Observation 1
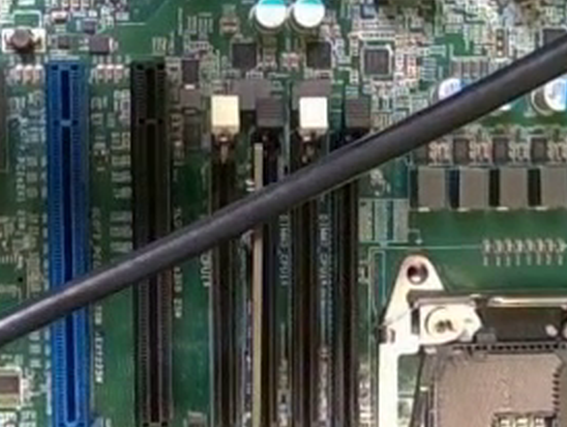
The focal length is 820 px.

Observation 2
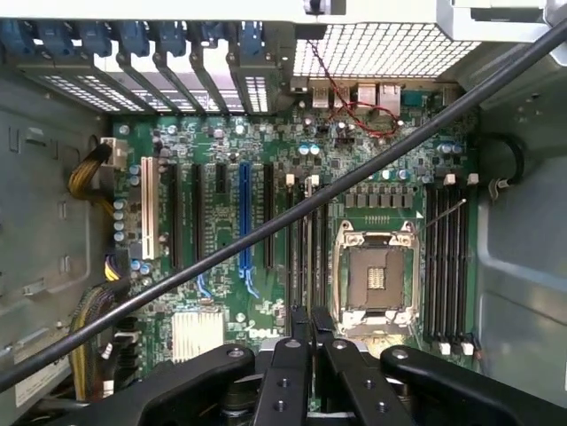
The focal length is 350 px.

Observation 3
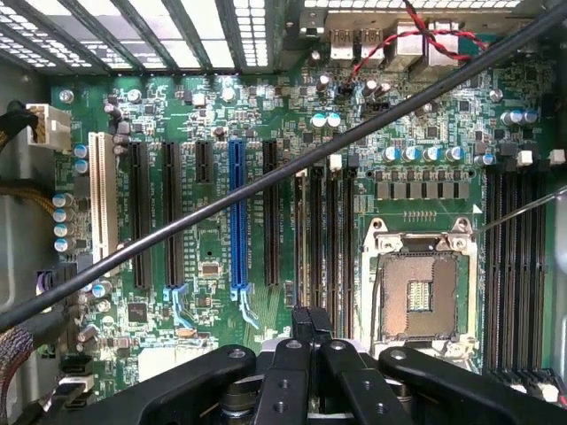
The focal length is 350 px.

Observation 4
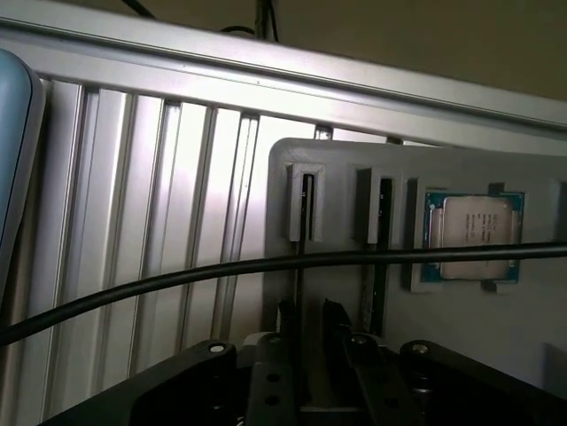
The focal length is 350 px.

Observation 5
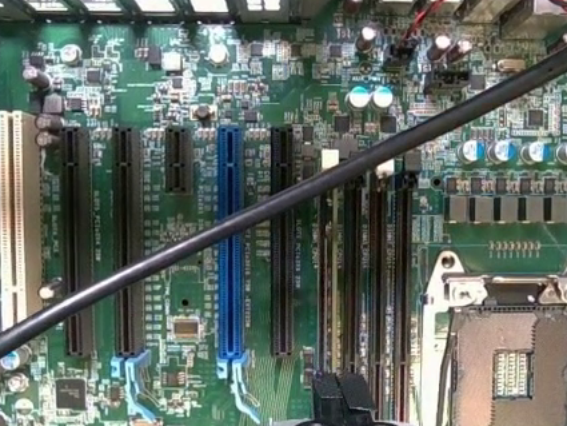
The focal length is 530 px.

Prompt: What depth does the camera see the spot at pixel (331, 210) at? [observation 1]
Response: 8.3 inches

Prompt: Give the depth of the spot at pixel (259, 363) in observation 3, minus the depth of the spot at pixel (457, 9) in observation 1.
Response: -4.2 inches

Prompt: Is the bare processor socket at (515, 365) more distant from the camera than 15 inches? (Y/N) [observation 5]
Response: N

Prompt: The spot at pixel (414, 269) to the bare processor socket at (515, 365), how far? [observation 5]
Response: 2.3 inches

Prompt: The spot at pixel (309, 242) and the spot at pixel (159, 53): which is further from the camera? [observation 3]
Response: the spot at pixel (309, 242)

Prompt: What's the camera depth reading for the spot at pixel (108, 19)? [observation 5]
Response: 8.4 inches

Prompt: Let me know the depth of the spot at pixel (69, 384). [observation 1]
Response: 7.7 inches

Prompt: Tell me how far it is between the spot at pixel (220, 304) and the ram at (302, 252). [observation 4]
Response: 2.1 inches

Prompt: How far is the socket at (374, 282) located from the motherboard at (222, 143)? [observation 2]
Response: 7.2 inches

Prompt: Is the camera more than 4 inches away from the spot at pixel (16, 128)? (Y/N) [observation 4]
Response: Y

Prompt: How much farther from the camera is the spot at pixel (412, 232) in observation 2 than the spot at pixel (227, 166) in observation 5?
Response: 4.1 inches

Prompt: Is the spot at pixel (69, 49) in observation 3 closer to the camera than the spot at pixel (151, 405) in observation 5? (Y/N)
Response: Y

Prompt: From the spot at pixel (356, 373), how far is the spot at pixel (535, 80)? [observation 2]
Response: 8.2 inches

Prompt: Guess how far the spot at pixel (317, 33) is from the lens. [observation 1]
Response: 8.3 inches

